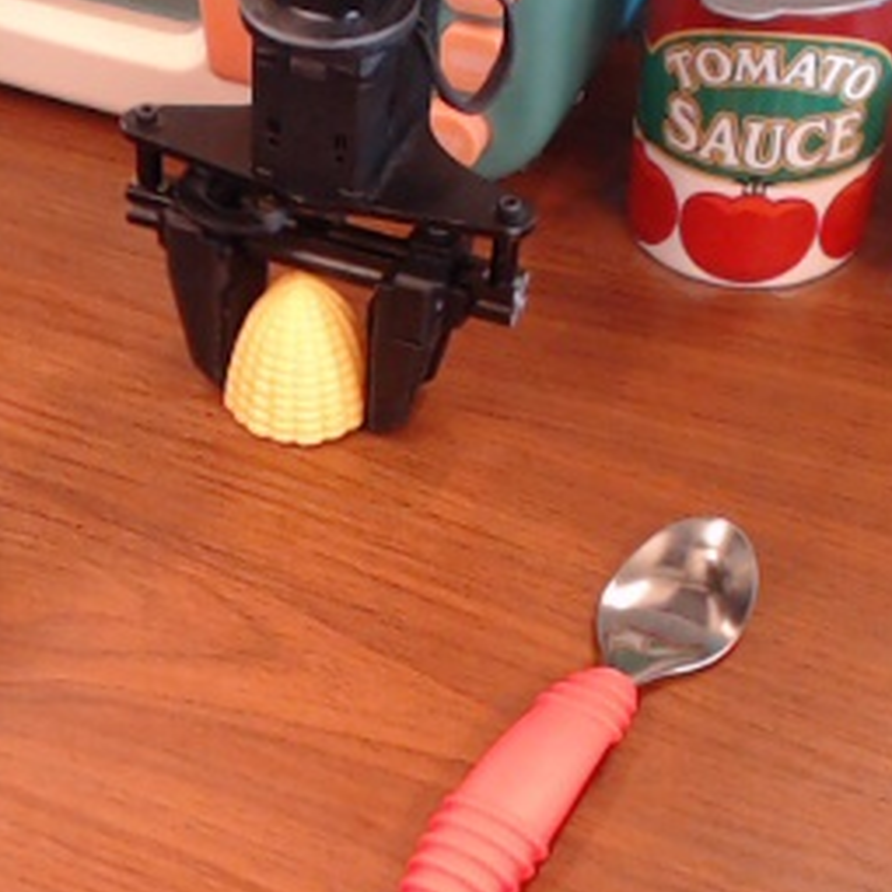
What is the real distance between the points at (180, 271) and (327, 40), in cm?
8.5
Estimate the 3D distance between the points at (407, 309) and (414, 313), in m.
0.002
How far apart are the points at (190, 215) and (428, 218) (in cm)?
6.0
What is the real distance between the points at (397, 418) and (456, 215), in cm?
6.0
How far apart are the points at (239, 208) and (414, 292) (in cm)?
5.2
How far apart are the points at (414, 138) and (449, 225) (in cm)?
3.2
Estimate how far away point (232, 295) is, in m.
0.532
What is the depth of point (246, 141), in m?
0.502
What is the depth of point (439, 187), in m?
0.491
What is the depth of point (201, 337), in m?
0.533
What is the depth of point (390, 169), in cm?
49.5
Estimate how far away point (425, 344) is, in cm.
50.3
